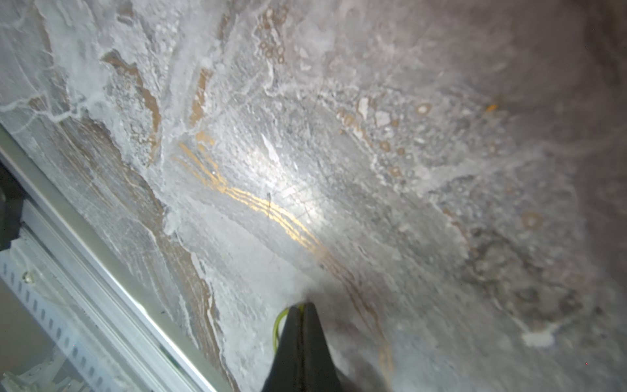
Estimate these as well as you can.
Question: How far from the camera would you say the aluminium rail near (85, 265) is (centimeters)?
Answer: 15.9 centimeters

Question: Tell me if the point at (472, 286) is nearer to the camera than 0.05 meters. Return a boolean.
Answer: false

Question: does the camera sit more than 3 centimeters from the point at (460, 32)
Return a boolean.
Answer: true

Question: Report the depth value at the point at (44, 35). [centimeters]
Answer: 11.9 centimeters

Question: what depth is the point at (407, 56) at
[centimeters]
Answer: 6.7 centimeters

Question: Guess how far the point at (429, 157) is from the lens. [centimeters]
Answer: 7.1 centimeters

